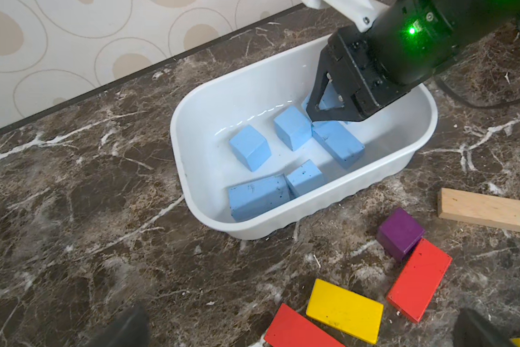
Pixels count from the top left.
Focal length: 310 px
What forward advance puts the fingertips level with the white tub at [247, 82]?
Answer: Still 27.7 centimeters.
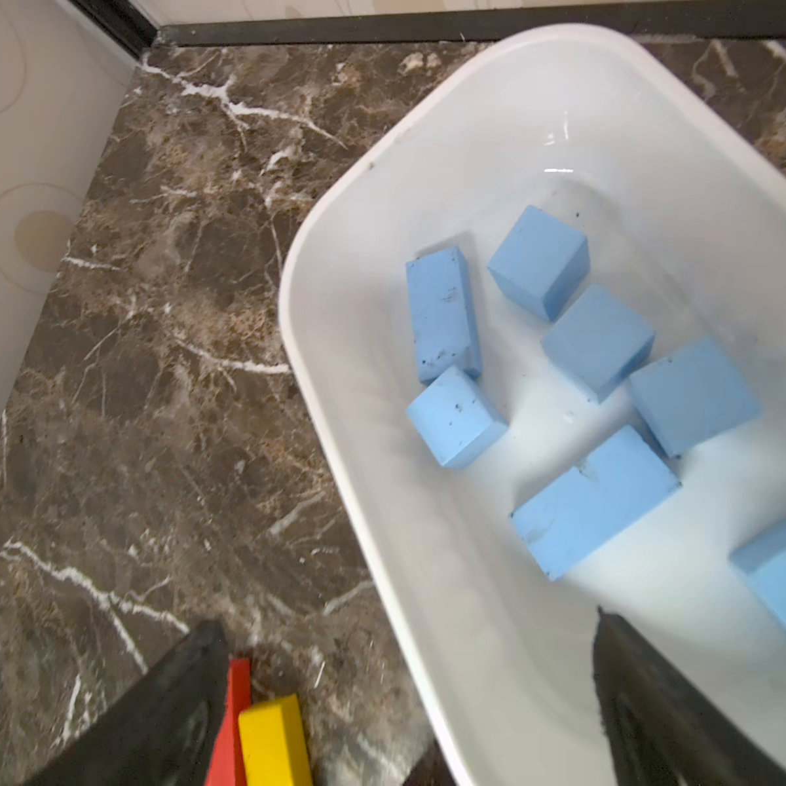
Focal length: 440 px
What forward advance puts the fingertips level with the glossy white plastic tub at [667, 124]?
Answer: Still 10.6 centimeters.
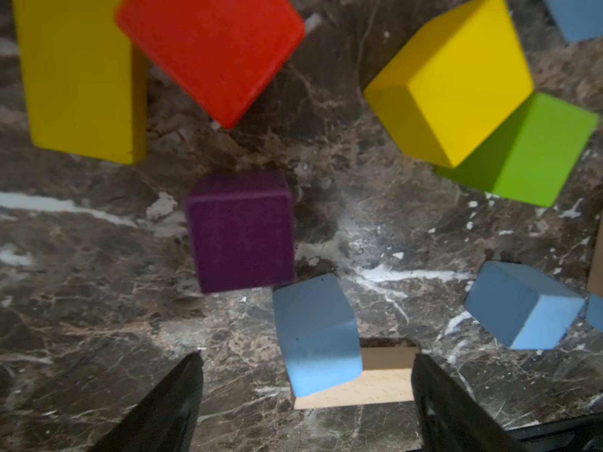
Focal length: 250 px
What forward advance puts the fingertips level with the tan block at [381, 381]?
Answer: Still 2.2 centimeters.
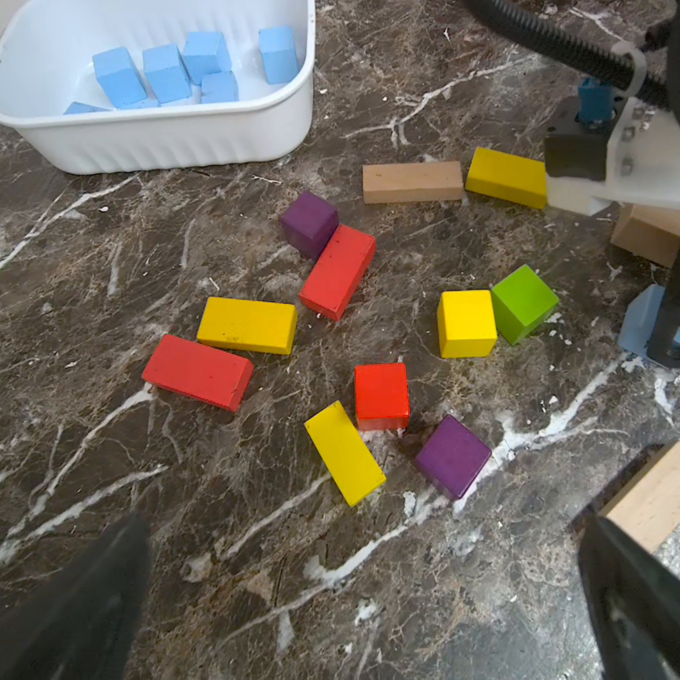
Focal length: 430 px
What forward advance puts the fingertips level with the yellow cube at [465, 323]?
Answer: Still 15.8 centimeters.
